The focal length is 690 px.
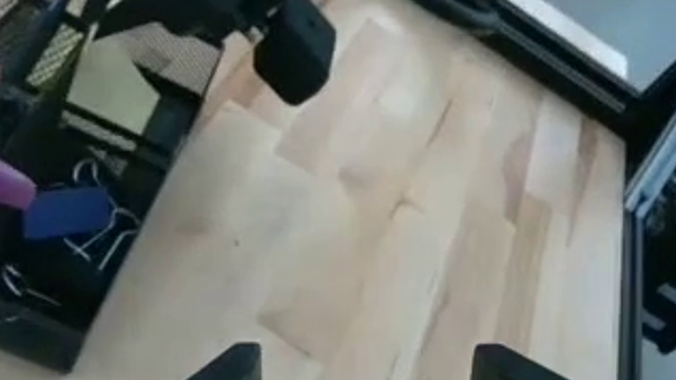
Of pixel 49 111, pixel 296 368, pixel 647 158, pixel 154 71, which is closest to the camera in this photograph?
pixel 49 111

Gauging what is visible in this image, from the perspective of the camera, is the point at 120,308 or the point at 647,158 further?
the point at 647,158

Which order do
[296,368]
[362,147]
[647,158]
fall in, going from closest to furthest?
1. [296,368]
2. [362,147]
3. [647,158]

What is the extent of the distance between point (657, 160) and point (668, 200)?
11.3cm

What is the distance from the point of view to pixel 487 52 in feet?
2.277

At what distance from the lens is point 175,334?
1.077ft

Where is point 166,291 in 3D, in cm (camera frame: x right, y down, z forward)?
(-8.7, 5.2, 34.2)

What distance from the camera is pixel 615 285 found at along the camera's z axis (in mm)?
532

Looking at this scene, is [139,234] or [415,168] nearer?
[139,234]

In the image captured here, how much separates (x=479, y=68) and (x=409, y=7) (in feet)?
0.293

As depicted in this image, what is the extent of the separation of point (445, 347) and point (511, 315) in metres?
0.068

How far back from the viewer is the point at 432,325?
0.416m

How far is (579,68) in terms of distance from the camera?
0.721 m

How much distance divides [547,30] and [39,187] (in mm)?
567

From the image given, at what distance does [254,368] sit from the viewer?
95 millimetres

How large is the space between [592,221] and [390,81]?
0.666 ft

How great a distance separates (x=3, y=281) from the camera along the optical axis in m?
0.277

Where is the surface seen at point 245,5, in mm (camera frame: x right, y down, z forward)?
(-38, -74, 283)

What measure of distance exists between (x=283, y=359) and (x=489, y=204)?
240 mm

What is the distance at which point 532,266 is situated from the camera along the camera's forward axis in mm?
500

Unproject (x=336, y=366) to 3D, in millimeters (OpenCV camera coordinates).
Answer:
(-1, 95, 363)

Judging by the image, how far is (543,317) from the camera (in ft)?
1.542

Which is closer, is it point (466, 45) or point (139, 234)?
point (139, 234)
